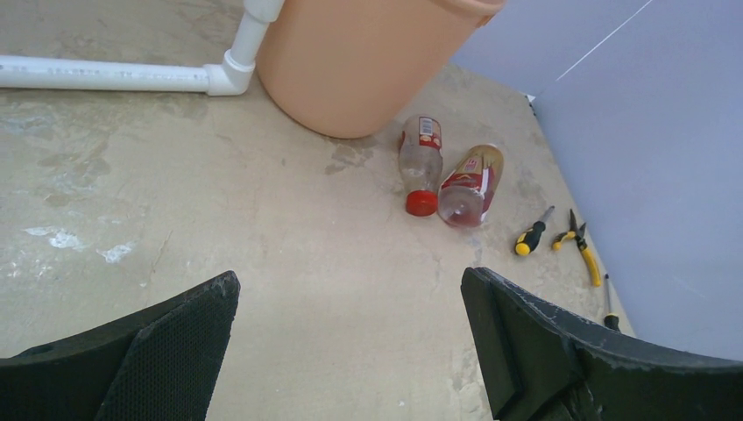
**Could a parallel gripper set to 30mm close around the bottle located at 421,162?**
No.

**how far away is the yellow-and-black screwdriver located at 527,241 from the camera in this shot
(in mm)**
580mm.

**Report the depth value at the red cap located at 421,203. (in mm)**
Somewhere near 489mm.

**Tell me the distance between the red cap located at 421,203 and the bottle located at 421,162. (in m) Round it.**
Straight line: 0.06m.

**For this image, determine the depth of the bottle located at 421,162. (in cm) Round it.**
That's 51cm.

